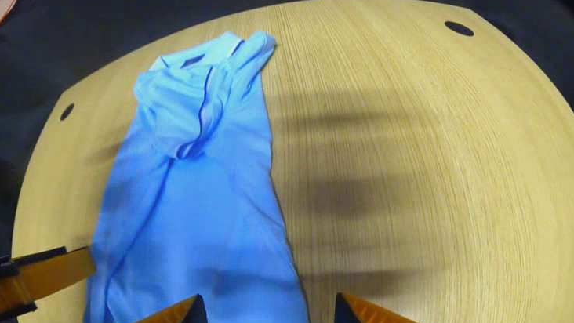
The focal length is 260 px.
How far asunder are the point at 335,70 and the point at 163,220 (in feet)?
0.869

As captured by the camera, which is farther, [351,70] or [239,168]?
[351,70]

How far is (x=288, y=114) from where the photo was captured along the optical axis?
25.7 centimetres

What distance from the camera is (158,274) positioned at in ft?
0.607

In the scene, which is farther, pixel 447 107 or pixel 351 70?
pixel 351 70

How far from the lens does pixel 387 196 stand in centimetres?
19.4

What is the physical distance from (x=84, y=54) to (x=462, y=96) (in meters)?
0.716

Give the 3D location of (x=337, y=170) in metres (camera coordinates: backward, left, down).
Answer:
(-0.215, -0.044, 0.008)

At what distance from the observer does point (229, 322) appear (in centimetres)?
15.6

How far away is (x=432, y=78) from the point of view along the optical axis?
0.820 feet

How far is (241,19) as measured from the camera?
1.336ft

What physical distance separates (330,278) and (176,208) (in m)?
0.157

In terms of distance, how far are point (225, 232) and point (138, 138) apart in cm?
19.8

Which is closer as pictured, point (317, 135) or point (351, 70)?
point (317, 135)

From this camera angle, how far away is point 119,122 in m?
0.327

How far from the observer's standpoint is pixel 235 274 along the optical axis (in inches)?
6.94

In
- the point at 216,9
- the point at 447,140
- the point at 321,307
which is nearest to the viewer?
the point at 321,307

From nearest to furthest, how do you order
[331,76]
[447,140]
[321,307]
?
[321,307] < [447,140] < [331,76]

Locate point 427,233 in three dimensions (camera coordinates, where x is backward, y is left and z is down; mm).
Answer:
(-171, -115, 60)

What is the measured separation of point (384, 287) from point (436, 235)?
6.3cm

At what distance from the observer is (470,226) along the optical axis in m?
0.164

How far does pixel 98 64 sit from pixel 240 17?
377mm

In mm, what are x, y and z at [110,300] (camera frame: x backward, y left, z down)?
(-164, 172, 150)
